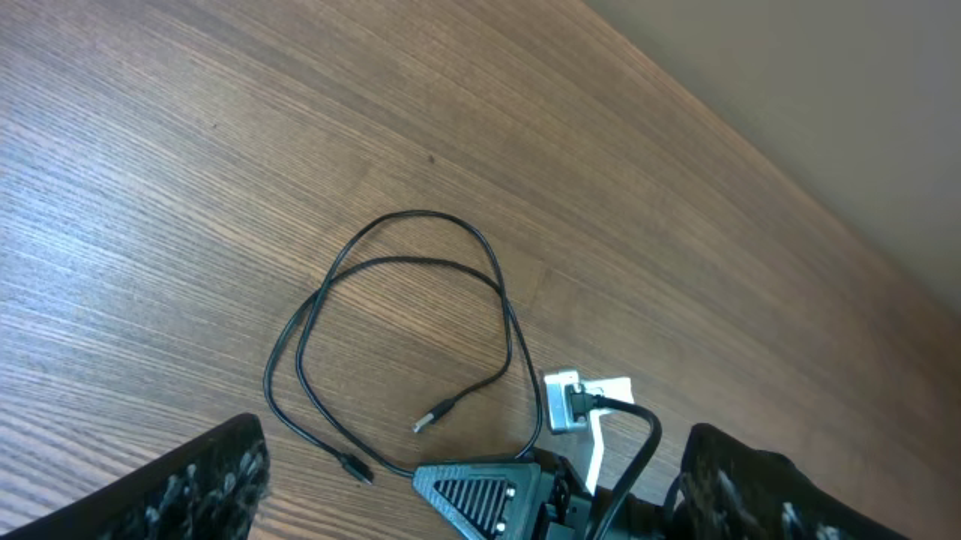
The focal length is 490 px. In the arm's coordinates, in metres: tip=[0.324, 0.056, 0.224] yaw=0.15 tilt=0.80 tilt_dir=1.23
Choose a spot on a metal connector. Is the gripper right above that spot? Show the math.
Metal connector: pixel (425, 422)
Spot straight below the gripper: (313, 403)
Gap right in the picture: about 0.074 m
Gap up in the picture: about -0.013 m
Picture right, in the arm's axes = (cos(yaw), sin(yaw)) = (cos(0.15), sin(0.15)) = (0.989, 0.149)
Picture up, in the arm's axes = (-sin(yaw), cos(yaw)) = (-0.149, 0.989)
Move = gap right * picture right + gap up * picture up = 0.074 * (0.989, 0.149) + (-0.013) * (-0.149, 0.989) = (0.075, -0.002) m
Goal = tip + move = (0.324, 0.056) + (0.075, -0.002) = (0.399, 0.054) m
Length of the move = sqrt(0.075^2 + (-0.002)^2) = 0.075 m
Lined up (within 0.02 m)? 0.075 >= 0.02, so no
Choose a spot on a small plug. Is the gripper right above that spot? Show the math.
Small plug: pixel (356, 468)
Spot straight below the gripper: (313, 403)
Gap right in the picture: about 0.027 m
Gap up in the picture: about -0.040 m
Picture right, in the arm's axes = (cos(yaw), sin(yaw)) = (cos(0.15), sin(0.15)) = (0.989, 0.149)
Picture up, in the arm's axes = (-sin(yaw), cos(yaw)) = (-0.149, 0.989)
Move = gap right * picture right + gap up * picture up = 0.027 * (0.989, 0.149) + (-0.040) * (-0.149, 0.989) = (0.033, -0.036) m
Goal = tip + move = (0.324, 0.056) + (0.033, -0.036) = (0.357, 0.020) m
Length of the move = sqrt(0.033^2 + (-0.036)^2) = 0.049 m
Lined up (within 0.02 m)? 0.049 >= 0.02, so no
